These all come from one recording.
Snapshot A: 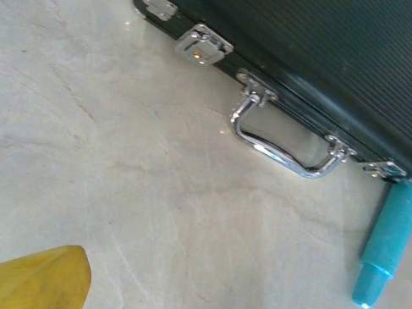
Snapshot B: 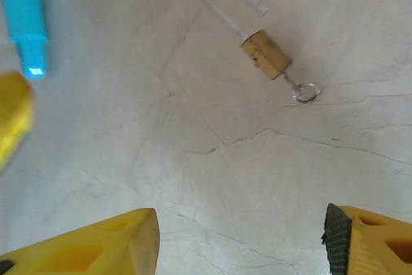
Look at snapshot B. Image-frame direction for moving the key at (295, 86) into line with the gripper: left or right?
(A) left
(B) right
(A) left
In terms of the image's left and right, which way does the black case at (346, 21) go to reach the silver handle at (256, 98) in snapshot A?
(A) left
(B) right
(A) left
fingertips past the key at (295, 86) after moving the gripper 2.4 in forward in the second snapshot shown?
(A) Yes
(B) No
(B) No
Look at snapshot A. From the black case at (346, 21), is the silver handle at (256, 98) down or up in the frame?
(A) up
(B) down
(B) down
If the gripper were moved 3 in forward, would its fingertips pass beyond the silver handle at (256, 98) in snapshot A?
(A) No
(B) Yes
(A) No
